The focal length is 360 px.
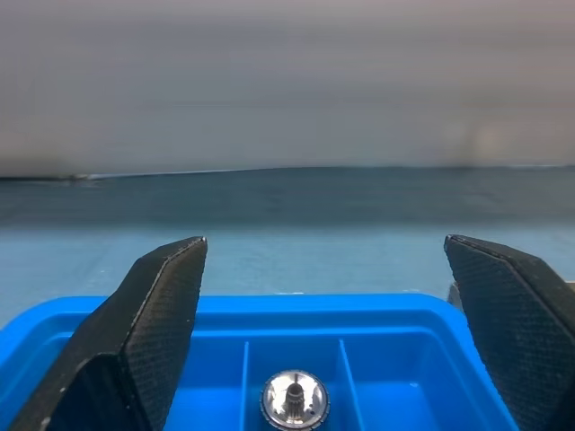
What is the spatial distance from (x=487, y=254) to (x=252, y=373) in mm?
152

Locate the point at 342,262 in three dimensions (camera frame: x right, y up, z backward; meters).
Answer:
(0.053, -0.044, -0.337)

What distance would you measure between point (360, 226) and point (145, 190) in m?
0.295

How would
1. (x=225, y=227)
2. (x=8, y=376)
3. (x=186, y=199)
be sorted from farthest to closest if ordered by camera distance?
(x=186, y=199) → (x=225, y=227) → (x=8, y=376)

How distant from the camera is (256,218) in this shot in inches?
16.36

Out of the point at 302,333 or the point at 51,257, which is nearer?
the point at 302,333

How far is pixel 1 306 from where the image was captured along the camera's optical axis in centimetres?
27.5

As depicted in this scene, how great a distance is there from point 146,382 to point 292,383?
122mm

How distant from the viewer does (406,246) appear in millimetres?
367

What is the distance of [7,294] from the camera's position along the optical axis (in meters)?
0.288

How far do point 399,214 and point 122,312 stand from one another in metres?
0.406

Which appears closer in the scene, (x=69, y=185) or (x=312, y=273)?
(x=312, y=273)

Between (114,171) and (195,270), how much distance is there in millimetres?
496

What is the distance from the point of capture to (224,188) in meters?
0.498

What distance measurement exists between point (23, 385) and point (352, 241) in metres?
0.289

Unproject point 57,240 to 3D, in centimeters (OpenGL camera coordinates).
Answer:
(-24.0, -2.5, -36.7)

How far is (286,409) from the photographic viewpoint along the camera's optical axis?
0.164m

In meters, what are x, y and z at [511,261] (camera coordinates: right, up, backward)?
(0.047, -0.010, -0.073)

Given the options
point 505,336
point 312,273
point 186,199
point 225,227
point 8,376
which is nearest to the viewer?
point 505,336

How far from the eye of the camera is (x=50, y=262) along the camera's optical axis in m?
0.330

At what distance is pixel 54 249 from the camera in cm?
35.2

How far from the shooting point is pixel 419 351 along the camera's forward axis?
0.192 metres

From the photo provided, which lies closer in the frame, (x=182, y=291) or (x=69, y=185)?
(x=182, y=291)
